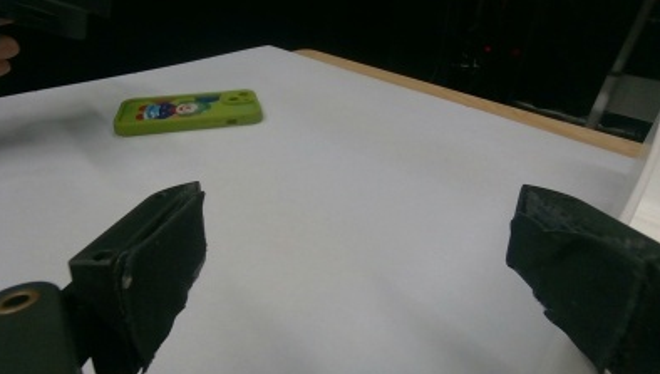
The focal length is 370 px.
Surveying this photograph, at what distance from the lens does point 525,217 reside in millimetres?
85

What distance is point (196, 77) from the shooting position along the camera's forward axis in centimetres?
51.1

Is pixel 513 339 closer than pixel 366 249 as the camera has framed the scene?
Yes

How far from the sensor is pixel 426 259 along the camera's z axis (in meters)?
0.236

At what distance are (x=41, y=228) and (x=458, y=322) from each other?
0.913 feet

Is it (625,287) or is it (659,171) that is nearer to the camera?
(625,287)

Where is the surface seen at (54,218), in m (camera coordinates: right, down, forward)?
(-0.199, 0.023, 0.256)

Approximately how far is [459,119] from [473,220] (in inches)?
7.27

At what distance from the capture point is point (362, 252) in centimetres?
23.9

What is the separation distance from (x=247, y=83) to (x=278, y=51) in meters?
0.174

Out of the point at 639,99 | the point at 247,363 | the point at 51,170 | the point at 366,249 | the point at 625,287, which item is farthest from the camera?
the point at 639,99

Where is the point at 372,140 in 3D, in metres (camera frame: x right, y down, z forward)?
(0.043, -0.048, 0.370)

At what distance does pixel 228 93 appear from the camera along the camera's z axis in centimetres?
43.0

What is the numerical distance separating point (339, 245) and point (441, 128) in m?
0.219

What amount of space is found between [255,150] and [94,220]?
0.145 meters

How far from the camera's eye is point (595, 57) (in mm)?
1436

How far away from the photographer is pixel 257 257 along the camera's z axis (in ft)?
0.762

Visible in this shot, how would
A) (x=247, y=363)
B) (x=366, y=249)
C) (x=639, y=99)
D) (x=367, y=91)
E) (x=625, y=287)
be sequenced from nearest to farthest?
(x=625, y=287)
(x=247, y=363)
(x=366, y=249)
(x=367, y=91)
(x=639, y=99)

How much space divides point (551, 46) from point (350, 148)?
155.8 centimetres

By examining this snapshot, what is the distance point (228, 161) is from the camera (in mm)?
326

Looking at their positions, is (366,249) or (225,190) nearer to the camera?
(366,249)

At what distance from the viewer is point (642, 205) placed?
27.7cm

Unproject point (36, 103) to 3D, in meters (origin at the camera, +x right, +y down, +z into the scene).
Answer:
(-0.355, -0.101, 0.424)
